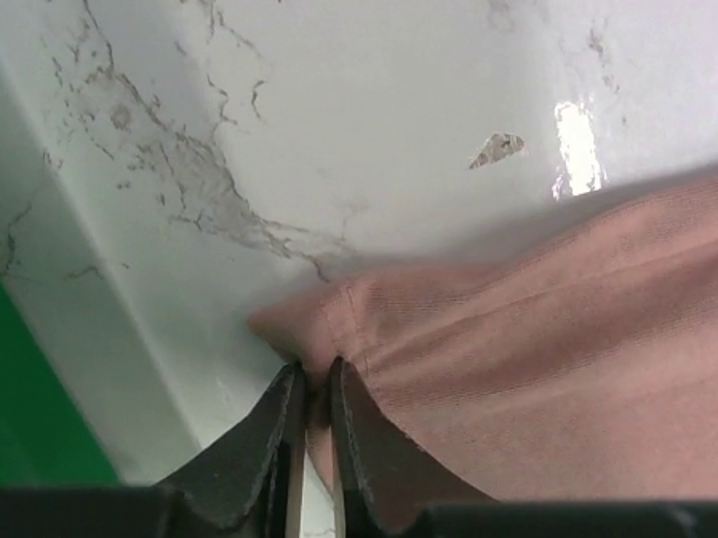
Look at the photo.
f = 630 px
**Question:** Compared with the marble table located at (362,71), is the dusty-pink t-shirt located at (602,327) closer to the camera? Return a boolean.
**Answer:** false

**Question:** What's the camera depth reading for the surface at (248,298)?
**Answer:** 5.6 inches

**Question:** Give the 3D distance separating the dusty-pink t-shirt located at (602,327) and the marble table located at (362,71).
**Answer:** 3.1 inches

**Question:** Distance from the surface at (248,298) to the surface at (298,140)?
**Answer:** 1.5 inches

**Question:** how far away is the surface at (658,7) from the surface at (414,242)
**Answer:** 2.6 inches

**Question:** Estimate how far from the lens the surface at (658,7) is.
**Answer:** 5.0 inches

**Question:** Please identify which of the surface at (470,317) and the surface at (23,74) is nearest the camera.
**Answer:** the surface at (23,74)

**Question:** Please report the distance between the lens and the surface at (381,204).
**Answer:** 5.4 inches

